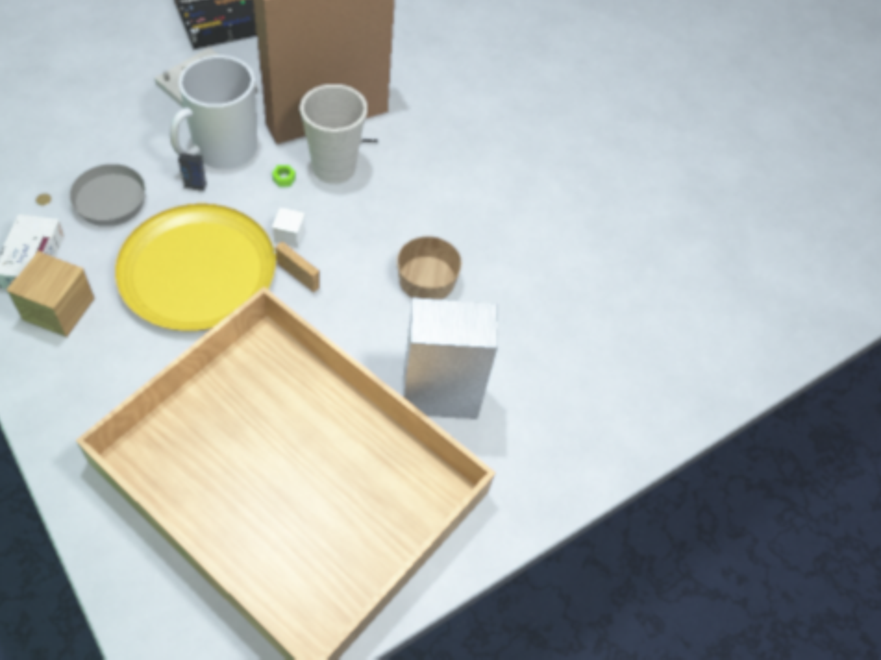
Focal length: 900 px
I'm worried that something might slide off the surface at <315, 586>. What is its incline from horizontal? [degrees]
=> Approximately 0 degrees
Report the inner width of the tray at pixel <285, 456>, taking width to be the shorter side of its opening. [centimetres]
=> Approximately 24cm
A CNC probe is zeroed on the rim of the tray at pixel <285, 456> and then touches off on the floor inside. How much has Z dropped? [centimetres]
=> Approximately 4cm
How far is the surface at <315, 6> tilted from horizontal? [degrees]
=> Approximately 90 degrees
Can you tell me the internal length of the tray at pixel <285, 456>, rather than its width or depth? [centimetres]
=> Approximately 30cm
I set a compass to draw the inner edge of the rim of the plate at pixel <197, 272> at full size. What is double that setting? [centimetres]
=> Approximately 18cm
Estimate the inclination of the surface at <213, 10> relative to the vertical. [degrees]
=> Approximately 90 degrees
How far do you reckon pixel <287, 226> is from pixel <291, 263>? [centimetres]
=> Approximately 5cm
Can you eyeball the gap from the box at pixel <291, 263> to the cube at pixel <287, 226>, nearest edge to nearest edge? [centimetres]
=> Approximately 2cm
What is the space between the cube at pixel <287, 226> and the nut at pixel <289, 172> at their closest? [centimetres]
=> Approximately 6cm
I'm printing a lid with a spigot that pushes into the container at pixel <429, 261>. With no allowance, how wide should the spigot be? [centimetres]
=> Approximately 7cm
